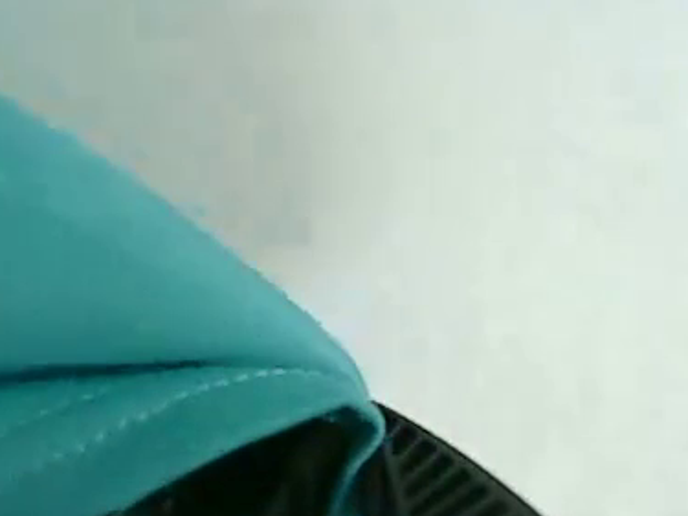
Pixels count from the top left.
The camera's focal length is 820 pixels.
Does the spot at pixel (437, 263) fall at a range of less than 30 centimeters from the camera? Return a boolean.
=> True
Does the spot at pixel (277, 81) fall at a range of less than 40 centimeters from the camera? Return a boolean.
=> True
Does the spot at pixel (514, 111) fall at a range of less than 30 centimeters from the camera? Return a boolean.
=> True
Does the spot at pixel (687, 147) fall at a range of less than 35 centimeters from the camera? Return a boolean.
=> True
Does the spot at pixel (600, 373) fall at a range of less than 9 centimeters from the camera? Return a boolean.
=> False
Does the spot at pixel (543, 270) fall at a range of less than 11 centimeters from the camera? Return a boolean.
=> False
